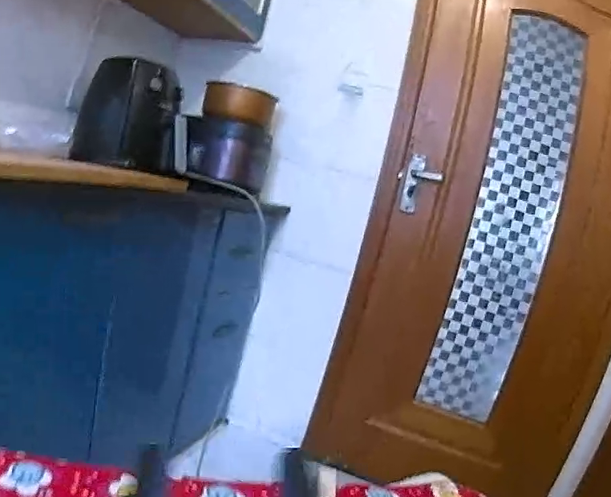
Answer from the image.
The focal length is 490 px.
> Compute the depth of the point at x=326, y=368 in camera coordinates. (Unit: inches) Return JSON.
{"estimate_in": 60.7}
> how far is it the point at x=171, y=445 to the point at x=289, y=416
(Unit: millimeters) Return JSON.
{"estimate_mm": 448}
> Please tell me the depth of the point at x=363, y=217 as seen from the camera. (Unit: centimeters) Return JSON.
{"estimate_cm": 151.9}
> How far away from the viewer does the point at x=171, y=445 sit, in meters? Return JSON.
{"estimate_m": 1.293}
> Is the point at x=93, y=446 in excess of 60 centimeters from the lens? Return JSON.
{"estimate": true}
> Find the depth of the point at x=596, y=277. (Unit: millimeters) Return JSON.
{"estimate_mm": 1320}
